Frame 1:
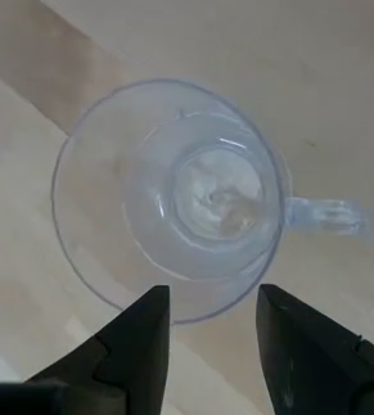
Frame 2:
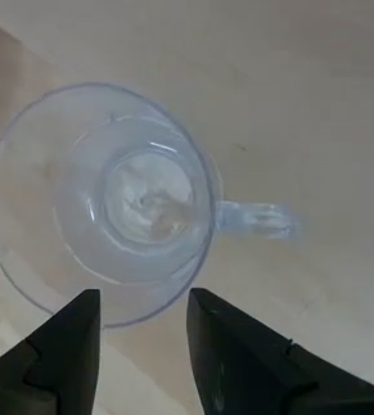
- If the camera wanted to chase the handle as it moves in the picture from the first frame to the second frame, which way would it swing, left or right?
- left
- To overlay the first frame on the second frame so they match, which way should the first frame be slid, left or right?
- left
